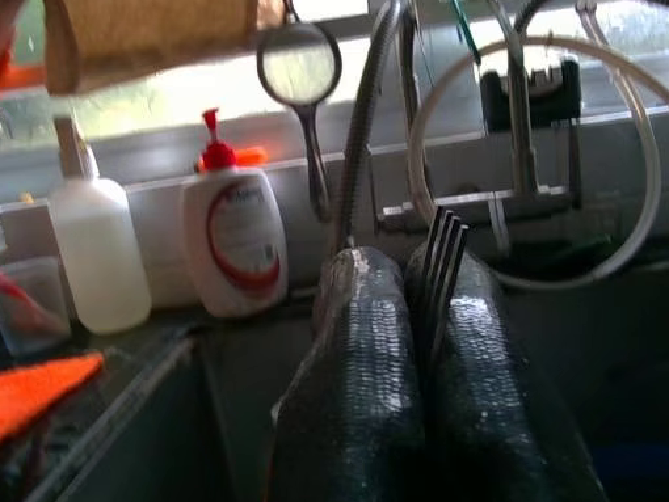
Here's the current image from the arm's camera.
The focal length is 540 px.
The estimated depth of the point at (21, 496) from the camera is 0.273 m.
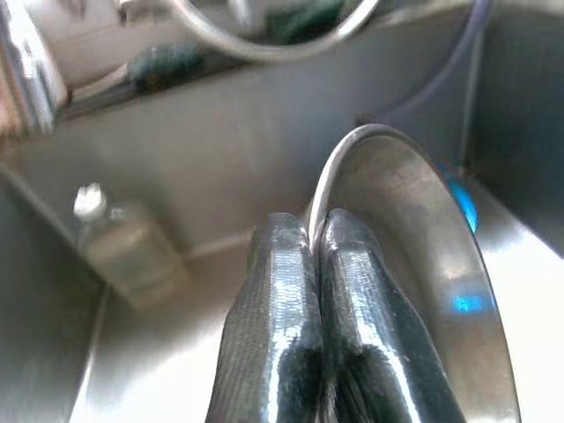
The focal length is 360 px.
The estimated depth of the point at (424, 20) from the camera is 0.342 m.
